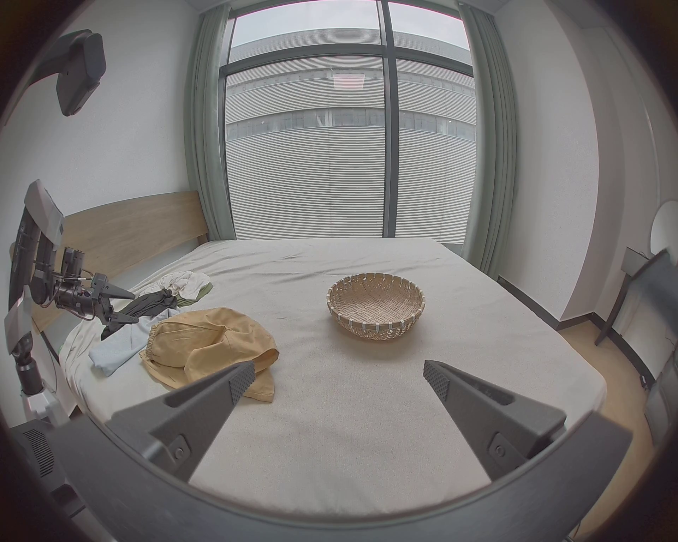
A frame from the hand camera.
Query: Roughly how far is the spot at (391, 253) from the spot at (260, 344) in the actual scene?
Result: ~0.880 meters.
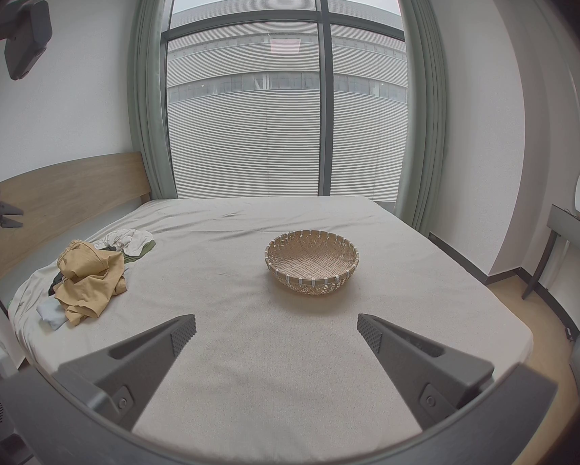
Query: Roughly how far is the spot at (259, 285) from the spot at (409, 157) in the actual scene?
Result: ~1.535 meters.
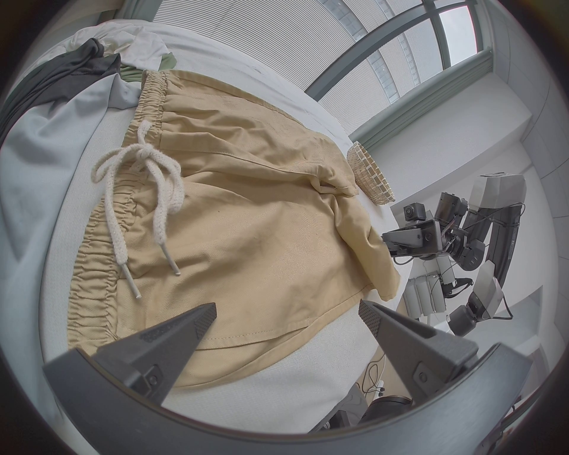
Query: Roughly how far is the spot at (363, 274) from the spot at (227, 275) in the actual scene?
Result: ~0.249 meters.
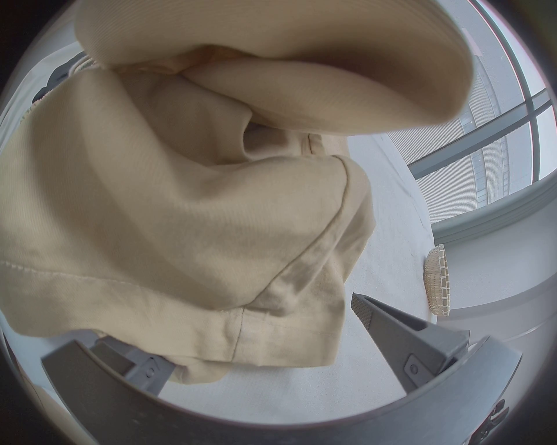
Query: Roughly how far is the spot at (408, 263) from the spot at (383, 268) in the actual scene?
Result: ~0.169 meters.
